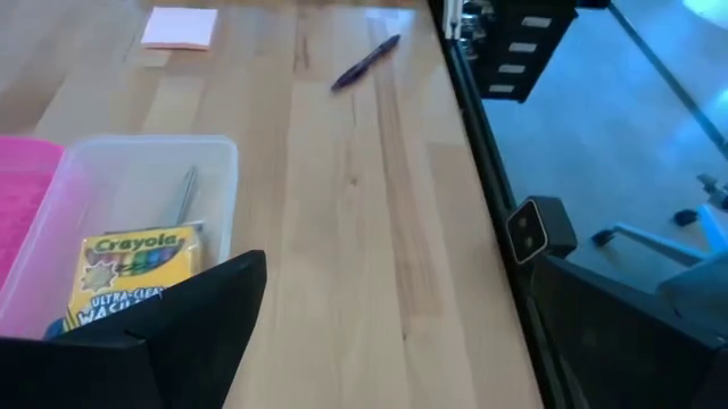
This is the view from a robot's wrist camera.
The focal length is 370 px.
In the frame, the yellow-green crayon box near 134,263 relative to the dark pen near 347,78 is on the left.
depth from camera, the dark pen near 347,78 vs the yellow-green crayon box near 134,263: farther
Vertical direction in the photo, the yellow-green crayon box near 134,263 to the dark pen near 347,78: up.
